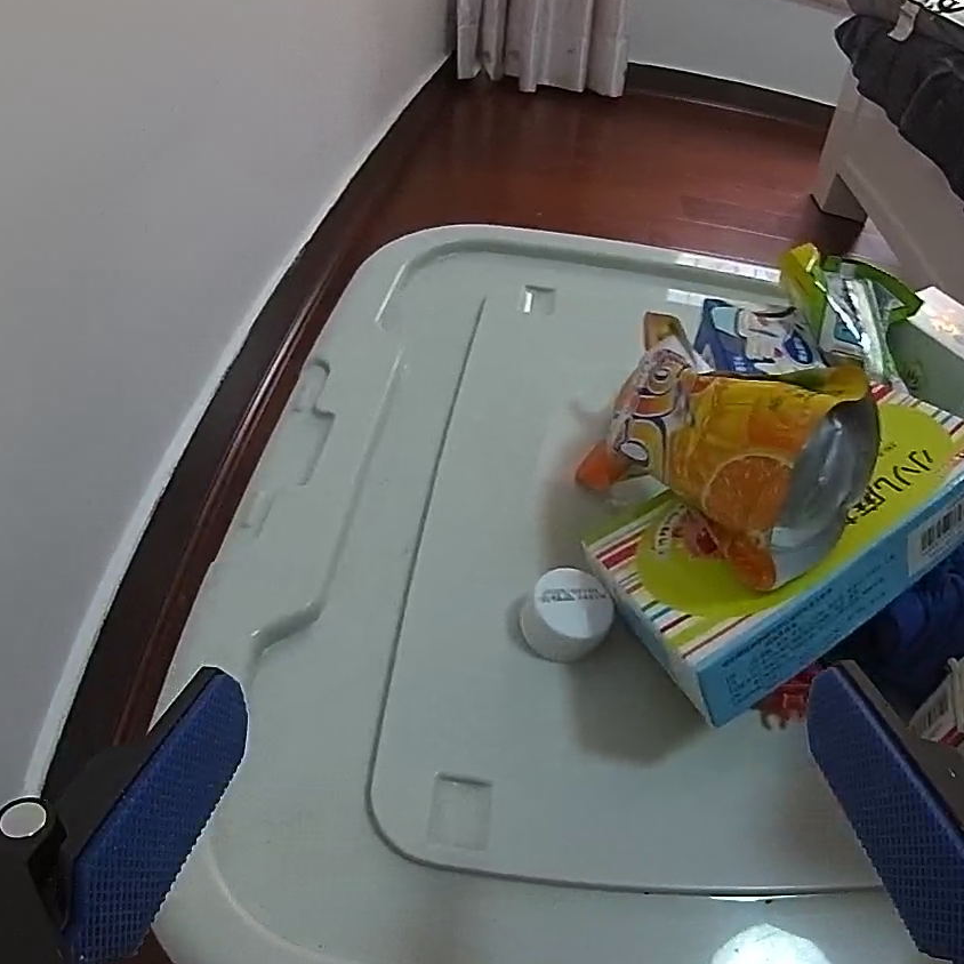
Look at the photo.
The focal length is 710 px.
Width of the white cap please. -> roughly 3.0 cm
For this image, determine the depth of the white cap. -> roughly 24.4 cm
